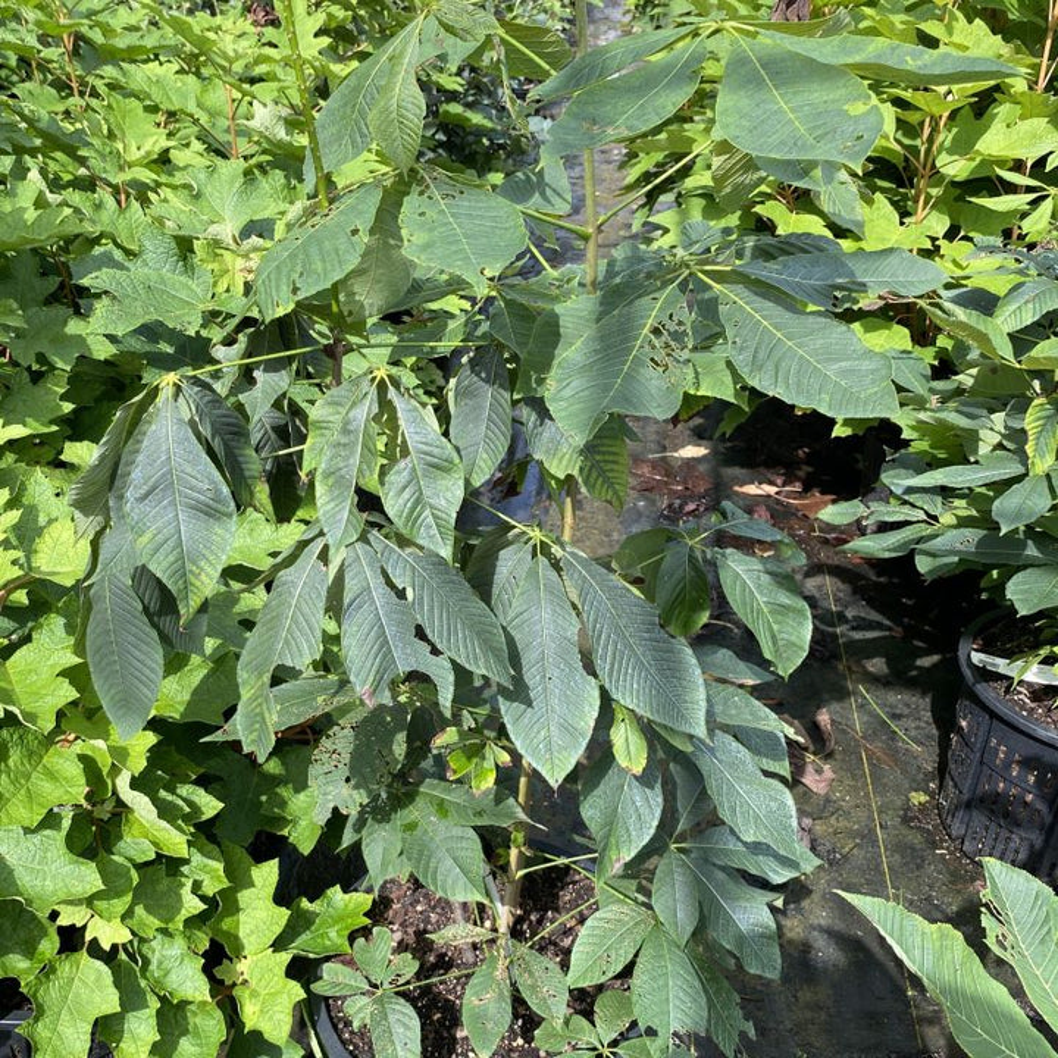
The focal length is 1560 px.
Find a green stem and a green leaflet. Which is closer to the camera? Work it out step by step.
Green stem: pixel (653, 184), depth ≈ 103.1 cm
Green leaflet: pixel (897, 59), depth ≈ 82.9 cm
Comparison: 82.9 < 103.1
Closer to the camera: green leaflet
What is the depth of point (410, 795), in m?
1.259
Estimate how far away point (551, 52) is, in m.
1.010
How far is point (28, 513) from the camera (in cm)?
135.8
